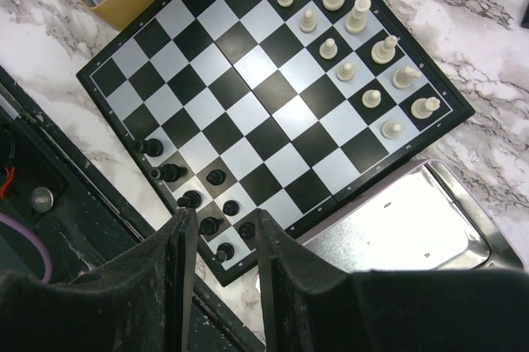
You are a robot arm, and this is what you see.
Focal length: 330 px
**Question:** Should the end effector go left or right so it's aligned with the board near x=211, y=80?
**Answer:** Left for the board near x=211, y=80.

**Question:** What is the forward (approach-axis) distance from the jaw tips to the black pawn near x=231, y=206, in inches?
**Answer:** Estimated 3.9 in.

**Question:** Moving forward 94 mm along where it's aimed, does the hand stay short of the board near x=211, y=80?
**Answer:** Yes

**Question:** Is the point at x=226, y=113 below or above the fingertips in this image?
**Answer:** In the image, the point at x=226, y=113 is above the fingertips.

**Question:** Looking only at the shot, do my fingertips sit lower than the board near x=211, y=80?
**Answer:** Yes.

